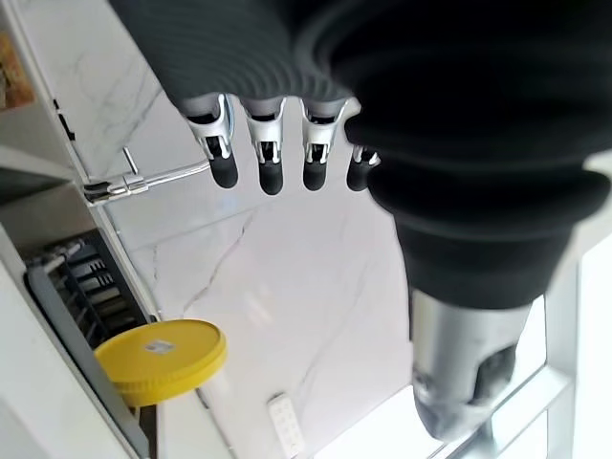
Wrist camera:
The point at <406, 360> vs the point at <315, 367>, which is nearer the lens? the point at <315, 367>
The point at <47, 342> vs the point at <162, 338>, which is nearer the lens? the point at <47, 342>
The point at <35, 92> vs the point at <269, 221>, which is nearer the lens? the point at <35, 92>
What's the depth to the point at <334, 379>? approx. 37.8 in
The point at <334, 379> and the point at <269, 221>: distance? approx. 22.0 in
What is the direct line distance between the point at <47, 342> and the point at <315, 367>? approx. 31.4 in
